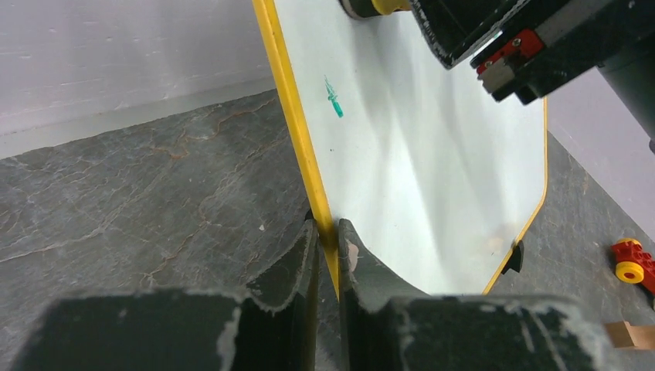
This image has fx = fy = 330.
(1) Along the viewing direction, how far away is the spot at pixel (602, 290)? Round it. Don't use digits.
Solution: Forty-one centimetres.
(2) How far is it from the spot at pixel (210, 147) over to the spot at pixel (630, 133)? Round it. Don't use digits.
Solution: Sixty-four centimetres.
(3) Depth to the spot at pixel (572, 69), please. Round it. Don't use digits.
Solution: Eight centimetres.
